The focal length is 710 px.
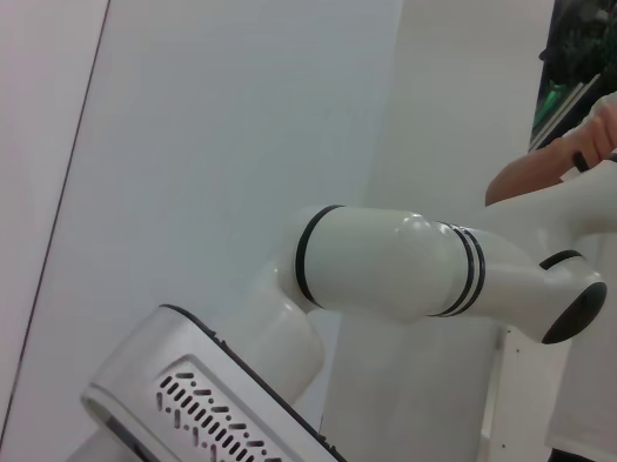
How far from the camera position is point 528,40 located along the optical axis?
81.64 inches

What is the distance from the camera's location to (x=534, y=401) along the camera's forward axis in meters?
1.93

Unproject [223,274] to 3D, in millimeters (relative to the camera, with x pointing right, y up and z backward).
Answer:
(-110, -56, -926)

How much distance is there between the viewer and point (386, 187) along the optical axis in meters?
1.99

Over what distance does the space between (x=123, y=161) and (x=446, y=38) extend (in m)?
1.37

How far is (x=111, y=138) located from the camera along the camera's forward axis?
0.95 meters

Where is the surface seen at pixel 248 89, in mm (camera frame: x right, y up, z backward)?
(-81, 191, -969)

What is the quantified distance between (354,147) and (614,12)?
2.209ft

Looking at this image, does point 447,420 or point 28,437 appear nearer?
point 28,437

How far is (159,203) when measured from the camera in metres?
0.94

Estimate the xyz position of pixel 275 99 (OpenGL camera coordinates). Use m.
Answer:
(-0.045, 0.179, -0.969)

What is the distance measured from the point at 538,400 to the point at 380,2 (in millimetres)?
1311

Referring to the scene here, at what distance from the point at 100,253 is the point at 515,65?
4.959 feet

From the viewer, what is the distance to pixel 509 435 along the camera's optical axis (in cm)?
192.0

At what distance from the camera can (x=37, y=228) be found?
2.925ft

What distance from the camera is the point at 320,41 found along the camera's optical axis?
3.237 feet

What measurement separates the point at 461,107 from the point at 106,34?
1.28m

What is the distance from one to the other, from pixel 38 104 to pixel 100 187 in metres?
0.14

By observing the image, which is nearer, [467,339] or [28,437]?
[28,437]

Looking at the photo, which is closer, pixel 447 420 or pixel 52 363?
pixel 52 363

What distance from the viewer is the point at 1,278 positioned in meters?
0.84
